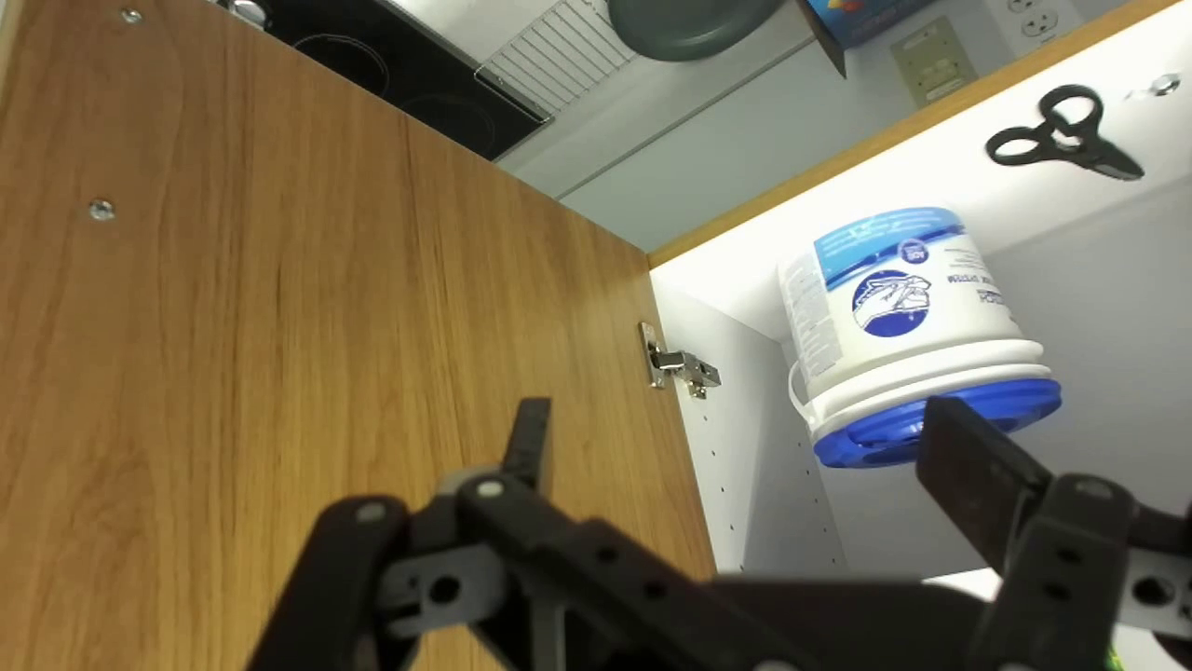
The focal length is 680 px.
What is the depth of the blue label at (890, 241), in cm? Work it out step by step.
Real size: about 12.4 cm
Edges: (820, 262), (959, 221)
Apparent size = sqrt((959 - 820)^2 + (262 - 221)^2) = 145 px
Distance from the camera = focal length * real size / apparent size = 680 * 12.4 / 145 = 58.2 cm
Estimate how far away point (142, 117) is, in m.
0.277
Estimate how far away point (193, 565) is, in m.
0.237
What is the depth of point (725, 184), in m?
1.042
